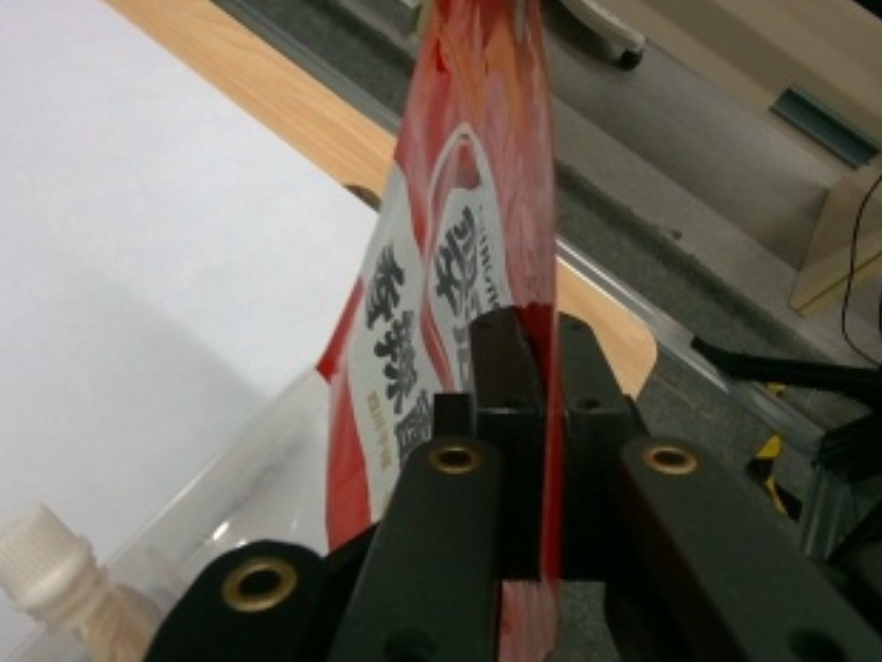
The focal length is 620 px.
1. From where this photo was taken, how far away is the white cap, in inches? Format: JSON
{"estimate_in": 6}
